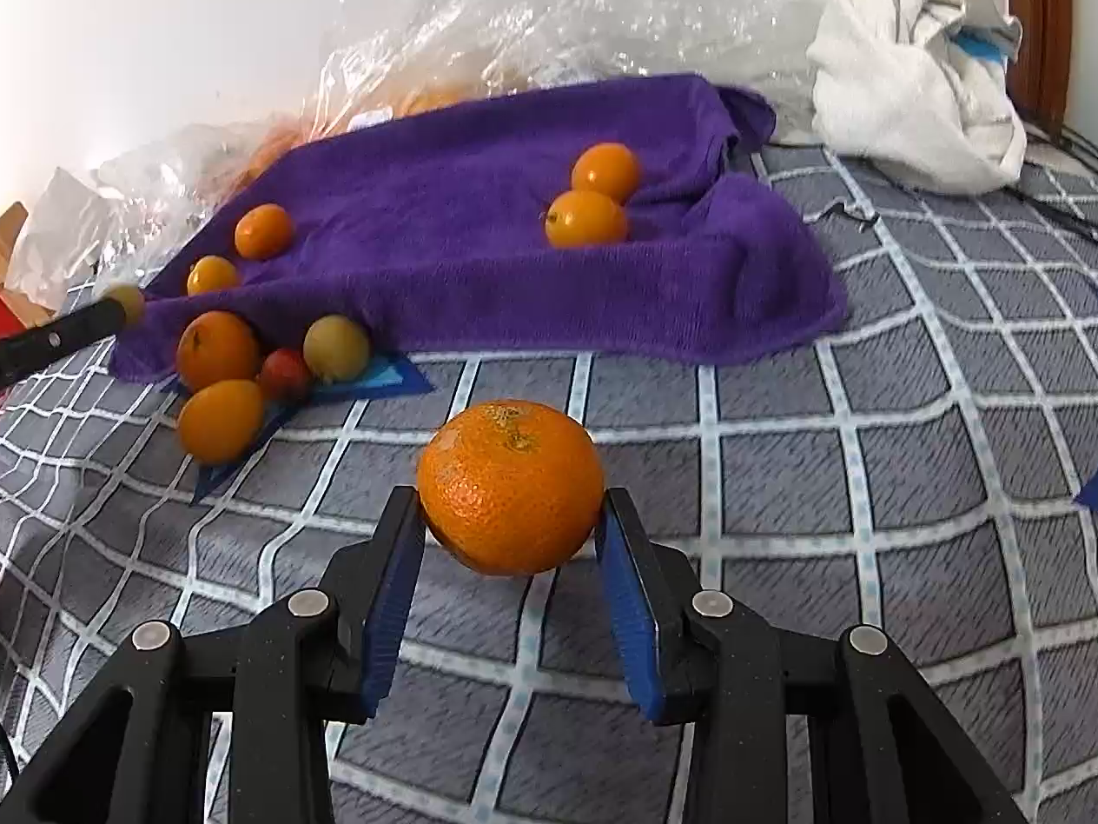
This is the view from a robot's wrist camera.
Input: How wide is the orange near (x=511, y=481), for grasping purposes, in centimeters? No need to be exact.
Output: 4 centimeters.
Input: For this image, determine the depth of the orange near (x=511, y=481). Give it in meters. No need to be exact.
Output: 0.10 meters.
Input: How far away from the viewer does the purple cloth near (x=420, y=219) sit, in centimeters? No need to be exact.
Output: 30 centimeters.
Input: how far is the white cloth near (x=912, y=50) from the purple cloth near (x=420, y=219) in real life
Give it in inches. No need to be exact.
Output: 11 inches.
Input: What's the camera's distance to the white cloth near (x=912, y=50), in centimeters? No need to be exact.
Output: 17 centimeters.
